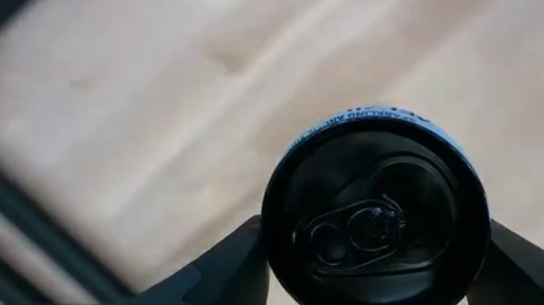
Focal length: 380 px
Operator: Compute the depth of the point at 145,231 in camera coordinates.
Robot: 13.5 in
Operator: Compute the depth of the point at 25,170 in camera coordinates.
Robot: 13.3 in
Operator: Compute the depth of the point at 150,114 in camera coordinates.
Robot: 13.0 in
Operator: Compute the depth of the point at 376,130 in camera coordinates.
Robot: 3.4 in
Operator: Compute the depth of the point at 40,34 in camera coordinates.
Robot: 12.8 in
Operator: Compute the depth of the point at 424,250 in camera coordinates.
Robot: 3.4 in
